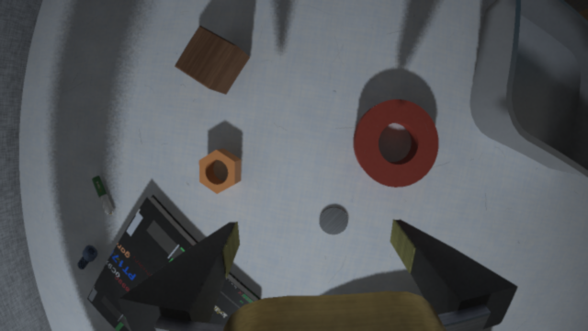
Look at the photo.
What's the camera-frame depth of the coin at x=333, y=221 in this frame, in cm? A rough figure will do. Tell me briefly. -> Its depth is about 23 centimetres.
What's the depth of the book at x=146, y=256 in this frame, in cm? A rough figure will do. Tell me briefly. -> Its depth is about 25 centimetres.
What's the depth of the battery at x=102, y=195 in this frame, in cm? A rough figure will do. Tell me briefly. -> Its depth is about 25 centimetres.
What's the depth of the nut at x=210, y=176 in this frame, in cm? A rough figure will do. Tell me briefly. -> Its depth is about 23 centimetres.
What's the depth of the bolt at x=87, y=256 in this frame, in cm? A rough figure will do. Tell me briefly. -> Its depth is about 26 centimetres.
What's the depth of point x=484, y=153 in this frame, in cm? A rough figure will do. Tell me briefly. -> Its depth is about 20 centimetres.
